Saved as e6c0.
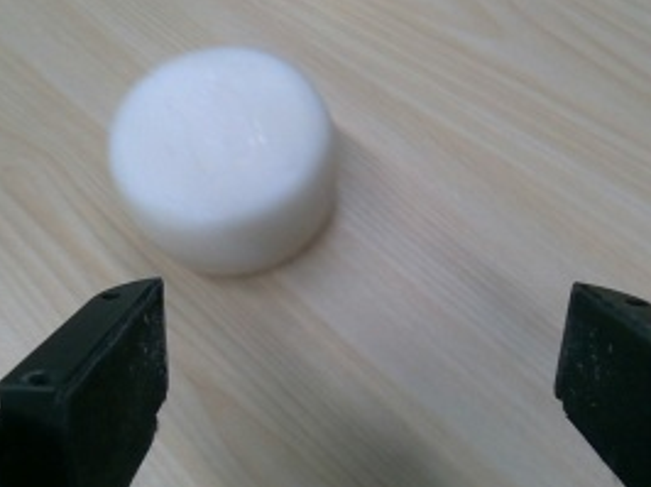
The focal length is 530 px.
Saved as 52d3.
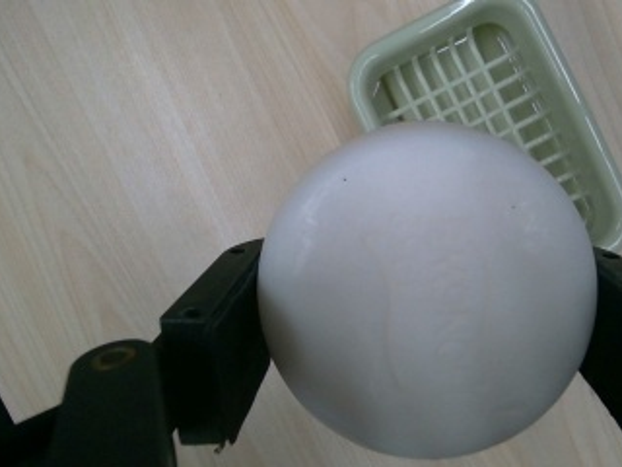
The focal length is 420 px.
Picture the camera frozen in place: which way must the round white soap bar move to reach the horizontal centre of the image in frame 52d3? left
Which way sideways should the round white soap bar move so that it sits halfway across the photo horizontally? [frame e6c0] right
